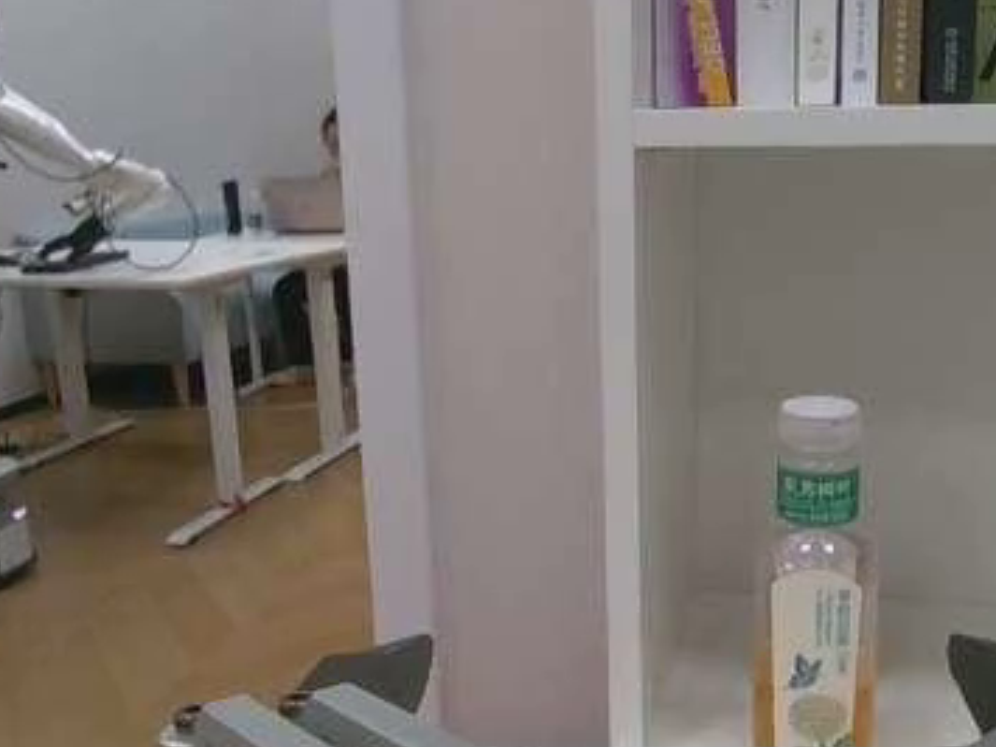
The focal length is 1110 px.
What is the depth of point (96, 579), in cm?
276.7
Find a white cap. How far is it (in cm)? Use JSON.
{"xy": [815, 422], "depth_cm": 53.3}
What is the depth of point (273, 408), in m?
4.36
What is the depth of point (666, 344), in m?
0.66
